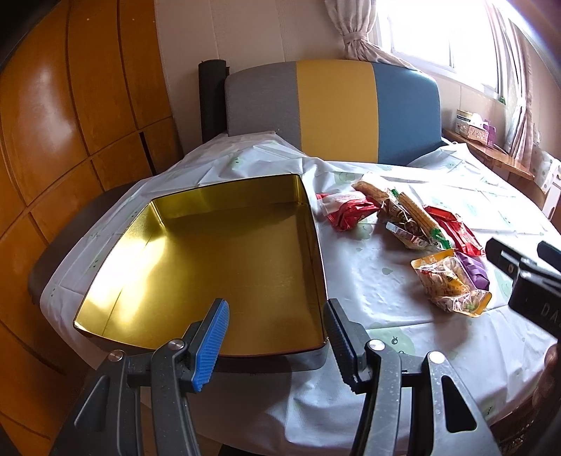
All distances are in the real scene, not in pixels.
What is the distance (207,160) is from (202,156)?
0.087 m

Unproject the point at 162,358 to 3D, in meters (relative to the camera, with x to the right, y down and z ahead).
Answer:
(-0.043, 0.043, 0.065)

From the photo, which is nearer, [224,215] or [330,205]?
[330,205]

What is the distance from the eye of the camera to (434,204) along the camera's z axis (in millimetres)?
336

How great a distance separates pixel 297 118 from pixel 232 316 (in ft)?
3.164

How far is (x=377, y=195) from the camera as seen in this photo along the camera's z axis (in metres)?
0.343

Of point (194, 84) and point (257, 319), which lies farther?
point (194, 84)

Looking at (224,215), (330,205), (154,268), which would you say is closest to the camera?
(154,268)

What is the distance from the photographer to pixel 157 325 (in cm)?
20.9

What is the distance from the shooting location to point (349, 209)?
0.285 metres

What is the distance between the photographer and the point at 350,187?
1.262 feet

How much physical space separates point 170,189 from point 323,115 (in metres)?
0.768

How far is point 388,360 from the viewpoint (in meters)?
0.064

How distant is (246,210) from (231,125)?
841 mm

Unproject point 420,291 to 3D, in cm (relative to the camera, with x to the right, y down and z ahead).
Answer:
(16.4, 5.3, 20.1)

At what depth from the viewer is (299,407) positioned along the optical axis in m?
0.139

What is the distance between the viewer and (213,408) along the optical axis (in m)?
0.142

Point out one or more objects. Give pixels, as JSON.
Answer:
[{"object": "purple wrapper", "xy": [473, 270]}]
